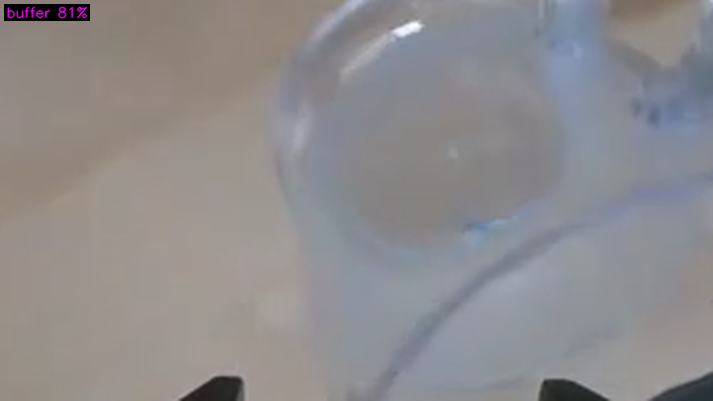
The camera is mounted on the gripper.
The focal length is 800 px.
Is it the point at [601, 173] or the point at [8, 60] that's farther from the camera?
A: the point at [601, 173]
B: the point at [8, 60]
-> A
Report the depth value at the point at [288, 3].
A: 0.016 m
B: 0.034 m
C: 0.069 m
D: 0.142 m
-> D
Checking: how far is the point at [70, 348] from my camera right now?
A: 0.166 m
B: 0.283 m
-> A
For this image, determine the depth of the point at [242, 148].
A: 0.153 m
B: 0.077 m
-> A
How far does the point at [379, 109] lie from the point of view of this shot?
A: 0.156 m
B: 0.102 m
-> A
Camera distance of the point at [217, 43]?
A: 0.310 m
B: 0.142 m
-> B
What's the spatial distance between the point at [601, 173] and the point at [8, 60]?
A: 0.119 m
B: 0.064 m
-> A
